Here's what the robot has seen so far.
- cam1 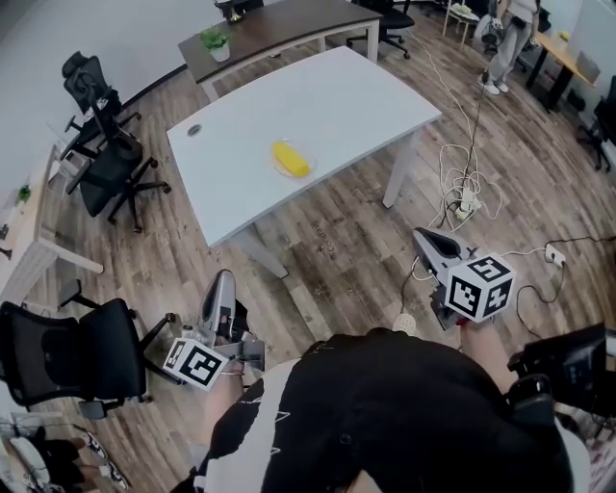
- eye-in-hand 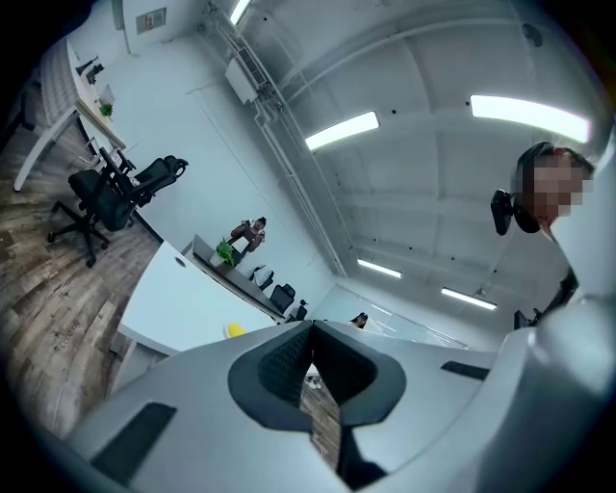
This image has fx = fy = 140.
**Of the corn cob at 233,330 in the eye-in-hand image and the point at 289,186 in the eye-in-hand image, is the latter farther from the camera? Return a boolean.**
true

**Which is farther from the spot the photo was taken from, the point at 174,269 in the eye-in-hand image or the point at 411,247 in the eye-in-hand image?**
the point at 411,247 in the eye-in-hand image

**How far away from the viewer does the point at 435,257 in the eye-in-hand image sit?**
3.06 m

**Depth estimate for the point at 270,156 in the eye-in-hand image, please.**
3.13 m

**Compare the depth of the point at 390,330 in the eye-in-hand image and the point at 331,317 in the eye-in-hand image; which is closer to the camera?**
the point at 390,330 in the eye-in-hand image

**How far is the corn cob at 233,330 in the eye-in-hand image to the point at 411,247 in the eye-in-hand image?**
4.36 m

